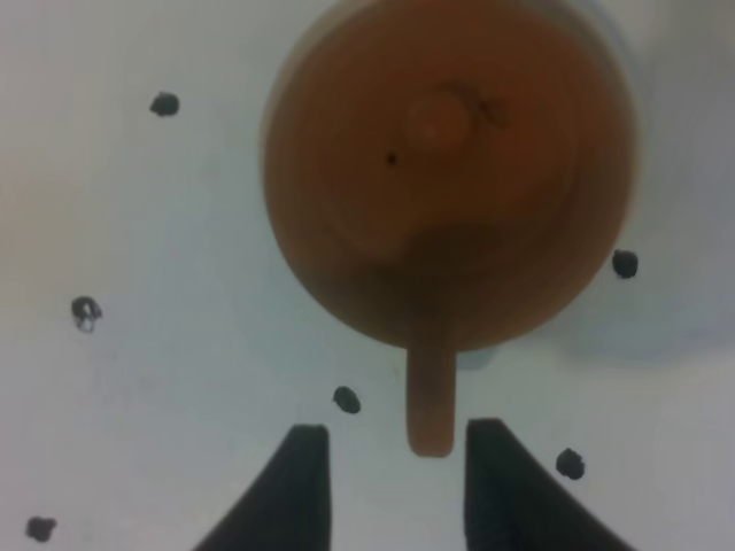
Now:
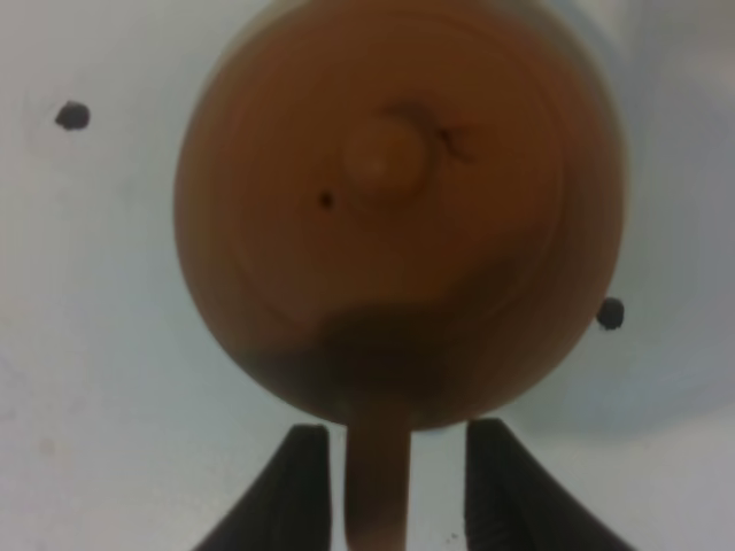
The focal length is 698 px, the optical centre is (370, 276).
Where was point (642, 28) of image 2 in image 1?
[652, 18]
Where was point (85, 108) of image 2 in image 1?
[175, 98]
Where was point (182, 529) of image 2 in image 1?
[259, 452]
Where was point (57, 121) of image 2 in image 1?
[152, 109]
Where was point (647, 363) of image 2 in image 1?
[657, 308]
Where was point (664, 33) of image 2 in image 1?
[671, 22]
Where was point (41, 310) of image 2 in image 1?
[140, 268]
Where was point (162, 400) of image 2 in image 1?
[242, 343]
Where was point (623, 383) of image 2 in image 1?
[636, 326]
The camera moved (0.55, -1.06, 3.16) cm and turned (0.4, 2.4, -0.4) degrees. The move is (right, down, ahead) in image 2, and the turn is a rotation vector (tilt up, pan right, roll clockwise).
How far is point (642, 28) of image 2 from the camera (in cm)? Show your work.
Same point in image 1: (652, 18)
Lens distortion: small
Without the rotation = (652, 18) rotated by (-0.4, -2.4, 0.4) degrees = (620, 29)
Disparity in x = 620 - 642 = -22 px
Pixels from centre = 620 - 370 = 250 px
Depth = (focal length * move right - pixels from centre * move ahead) / disparity = (698 * 0.55 - 250 * 3.16) / (-22) = (383.9 - 790) / (-22) = -406.1 / (-22) = 18.5 cm
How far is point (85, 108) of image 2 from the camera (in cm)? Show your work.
Same point in image 1: (175, 98)
Lens distortion: small
Without the rotation = (175, 98) rotated by (-0.4, -2.4, 0.4) degrees = (145, 99)
Disparity in x = 145 - 85 = 60 px
Pixels from centre = 145 - 370 = -225 px
Depth = (focal length * move right - pixels from centre * move ahead) / disparity = (698 * 0.55 - (-225) * 3.16) / 60 = (383.9 - (-711)) / 60 = 1094.9 / 60 = 18.2 cm
